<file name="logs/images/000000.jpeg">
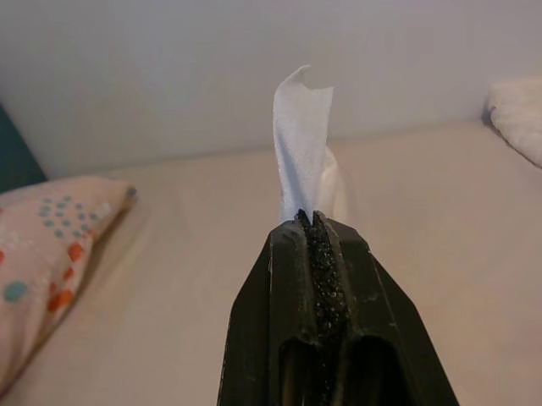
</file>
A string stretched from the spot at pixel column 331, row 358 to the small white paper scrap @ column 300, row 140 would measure 2.8 inches.
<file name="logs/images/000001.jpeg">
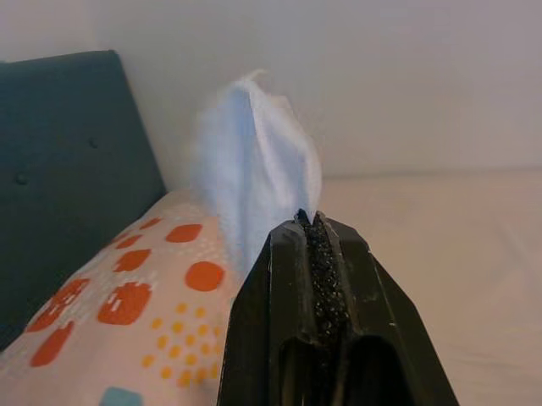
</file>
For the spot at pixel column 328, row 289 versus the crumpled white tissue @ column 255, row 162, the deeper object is the crumpled white tissue @ column 255, row 162.
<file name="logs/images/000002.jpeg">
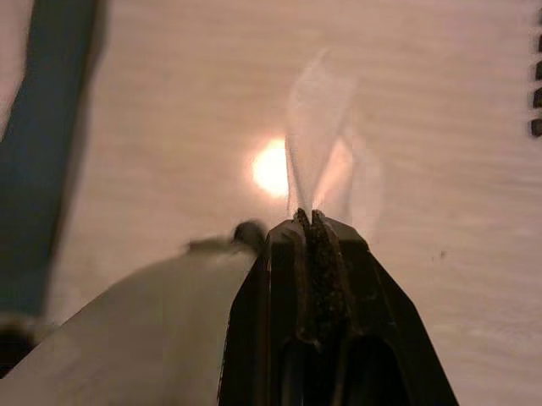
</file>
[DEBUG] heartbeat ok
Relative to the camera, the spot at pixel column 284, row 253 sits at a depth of 3.0 inches.
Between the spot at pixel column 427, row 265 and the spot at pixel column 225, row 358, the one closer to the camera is the spot at pixel column 225, row 358.
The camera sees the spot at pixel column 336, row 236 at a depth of 3.2 inches.
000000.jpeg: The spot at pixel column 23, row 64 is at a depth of 35.4 inches.
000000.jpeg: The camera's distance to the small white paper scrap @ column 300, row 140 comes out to 4.5 inches.
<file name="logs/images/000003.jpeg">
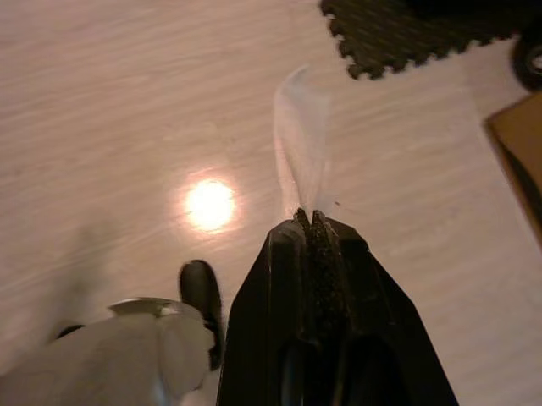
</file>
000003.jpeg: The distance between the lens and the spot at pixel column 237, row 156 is 28.2 inches.
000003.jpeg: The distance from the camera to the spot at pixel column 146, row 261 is 26.8 inches.
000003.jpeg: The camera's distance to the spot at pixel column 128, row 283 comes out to 26.5 inches.
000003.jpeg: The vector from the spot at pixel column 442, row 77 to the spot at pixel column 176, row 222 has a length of 27.5 inches.
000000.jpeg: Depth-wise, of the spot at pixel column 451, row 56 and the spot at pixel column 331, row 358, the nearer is the spot at pixel column 331, row 358.
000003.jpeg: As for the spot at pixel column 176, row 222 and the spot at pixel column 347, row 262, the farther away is the spot at pixel column 176, row 222.
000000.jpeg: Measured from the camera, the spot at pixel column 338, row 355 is 2.4 inches away.
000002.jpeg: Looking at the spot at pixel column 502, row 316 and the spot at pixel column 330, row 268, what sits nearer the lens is the spot at pixel column 330, row 268.
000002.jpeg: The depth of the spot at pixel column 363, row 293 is 2.6 inches.
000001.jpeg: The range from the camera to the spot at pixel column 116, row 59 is 37.2 inches.
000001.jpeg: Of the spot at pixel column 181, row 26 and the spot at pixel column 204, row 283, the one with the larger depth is the spot at pixel column 181, row 26.
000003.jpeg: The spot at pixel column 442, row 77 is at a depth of 32.4 inches.
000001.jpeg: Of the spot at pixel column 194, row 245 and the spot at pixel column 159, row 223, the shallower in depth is the spot at pixel column 194, row 245.
